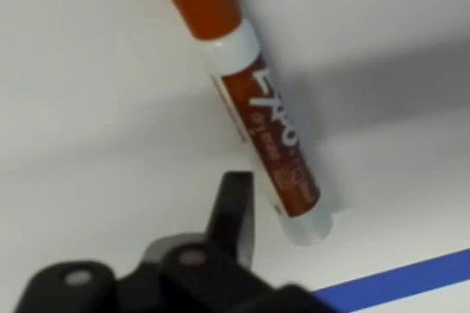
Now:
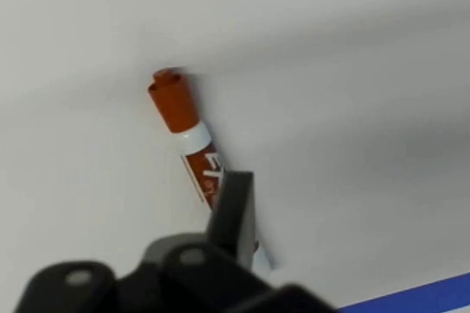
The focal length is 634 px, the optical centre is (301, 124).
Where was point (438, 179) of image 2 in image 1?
[425, 145]
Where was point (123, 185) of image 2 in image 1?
out of view
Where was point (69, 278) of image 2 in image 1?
on the gripper
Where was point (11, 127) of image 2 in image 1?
out of view
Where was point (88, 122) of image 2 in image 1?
out of view
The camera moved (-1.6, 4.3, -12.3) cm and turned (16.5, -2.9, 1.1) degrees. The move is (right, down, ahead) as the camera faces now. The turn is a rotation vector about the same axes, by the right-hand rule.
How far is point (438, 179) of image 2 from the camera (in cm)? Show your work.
Match in image 1: (425, 145)
Lens distortion: small
Corrected for the turn = (425, 145) rotated by (-16.5, 2.9, -1.1) degrees = (469, 333)
Shift in y = 333 - 179 = 154 px
Pixels from centre = 333 - 124 = 209 px
Depth = (focal length × move down - pixels from centre × move ahead) / shift = (634 × 4.3 - 209 × (-12.3)) / 154 = (2726.2 - (-2570.7)) / 154 = 5296.9 / 154 = 34.4 cm
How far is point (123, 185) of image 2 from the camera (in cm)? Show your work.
Match in image 1: out of view, so can't triangulate
Depth ≈ 31.4 cm
